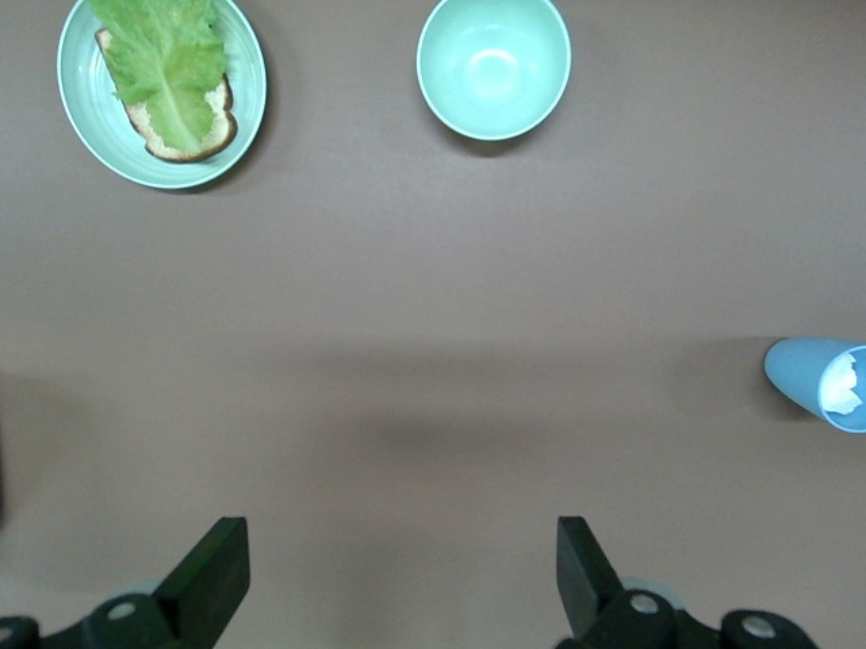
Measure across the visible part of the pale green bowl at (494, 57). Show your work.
Actual size ≈ 13.4 cm
Edge pixels: (417, 70), (568, 70)
Apparent size = 568 - 417 = 151 px
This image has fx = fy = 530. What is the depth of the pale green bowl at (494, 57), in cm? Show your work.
Distance from the camera = focal length · actual size / apparent size = 530 · 13.4 / 151 = 47.0 cm
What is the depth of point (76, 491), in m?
0.599
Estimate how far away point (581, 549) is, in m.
0.128
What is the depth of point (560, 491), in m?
0.582
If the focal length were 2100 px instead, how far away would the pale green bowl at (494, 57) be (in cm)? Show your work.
Distance from the camera = focal length · actual size / apparent size = 2100 · 13.4 / 151 = 186.4 cm
